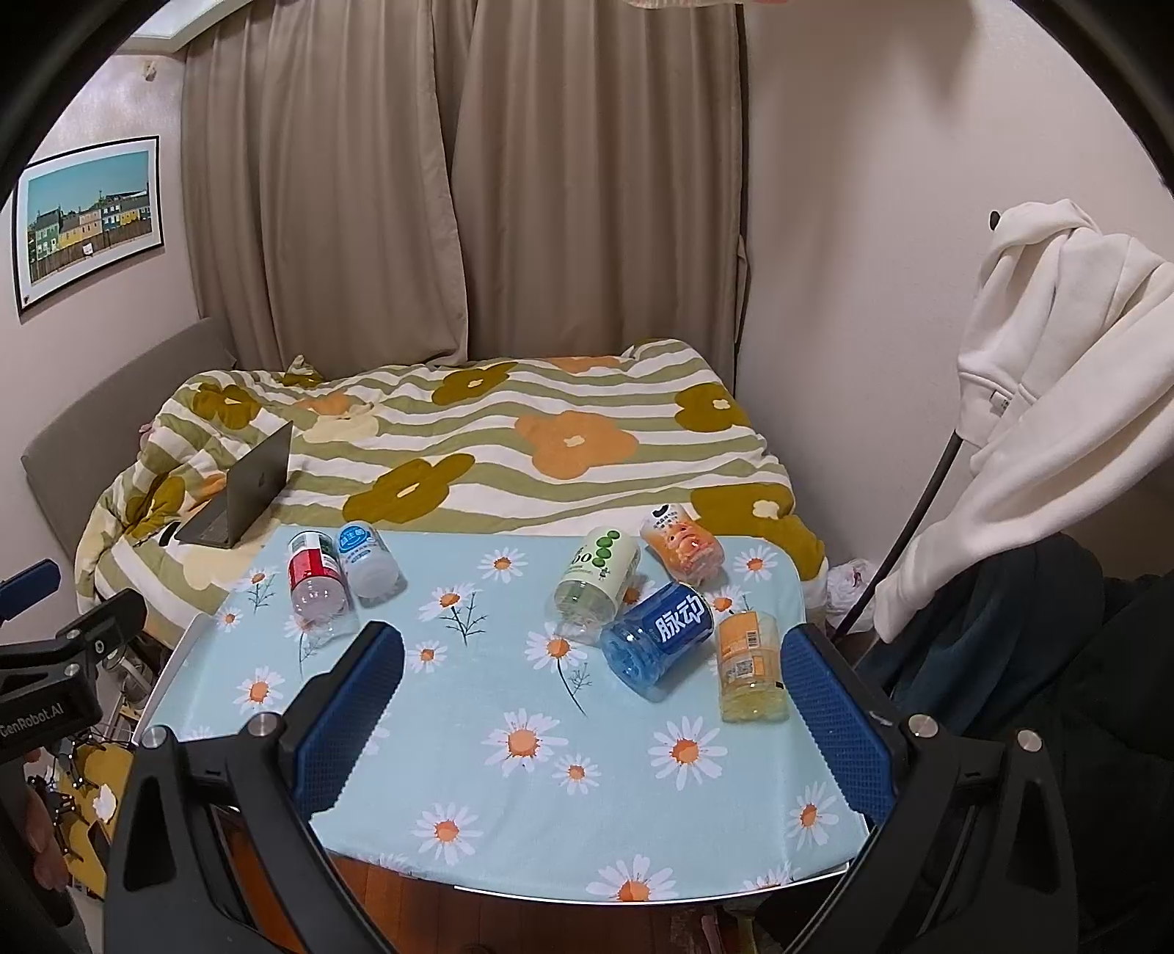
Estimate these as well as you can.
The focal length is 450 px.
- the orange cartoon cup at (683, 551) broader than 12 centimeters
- no
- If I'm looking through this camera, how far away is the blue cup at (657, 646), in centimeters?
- roughly 35.4 centimeters
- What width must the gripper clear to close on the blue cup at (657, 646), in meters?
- roughly 0.060 meters
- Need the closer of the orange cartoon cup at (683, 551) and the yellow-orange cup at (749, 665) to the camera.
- the yellow-orange cup
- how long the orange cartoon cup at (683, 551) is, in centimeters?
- roughly 9.9 centimeters
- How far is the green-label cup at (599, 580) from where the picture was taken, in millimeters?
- roughly 408 millimeters
